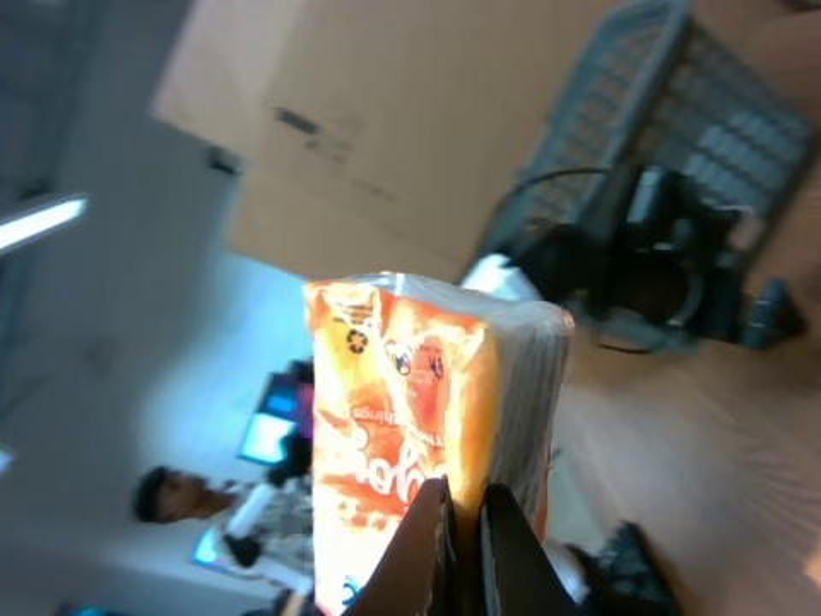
I'm aiming for the packet @ column 404, row 399: left or right from here? left
To center the gripper's aim on the packet @ column 404, row 399, which vertical direction in the camera picture? up
